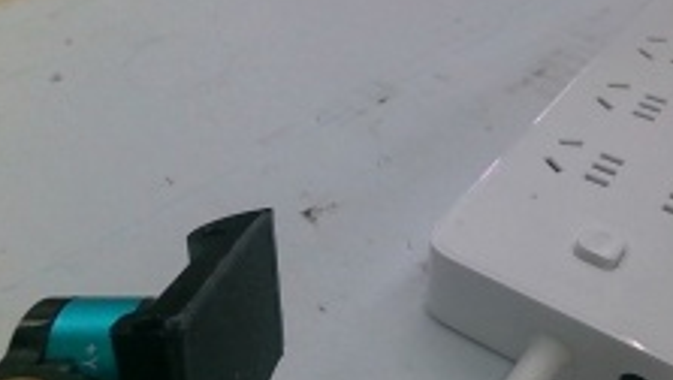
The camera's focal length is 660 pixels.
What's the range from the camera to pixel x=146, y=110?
11.7 in.
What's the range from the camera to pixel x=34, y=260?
9.1 in.
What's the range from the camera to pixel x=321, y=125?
11.0 in.
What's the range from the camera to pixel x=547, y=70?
11.8 in.
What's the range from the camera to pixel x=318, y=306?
8.1 in.
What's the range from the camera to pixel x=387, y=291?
8.2 in.
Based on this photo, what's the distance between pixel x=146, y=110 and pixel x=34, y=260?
3.5 in.
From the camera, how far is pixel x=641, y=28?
10.4 in.
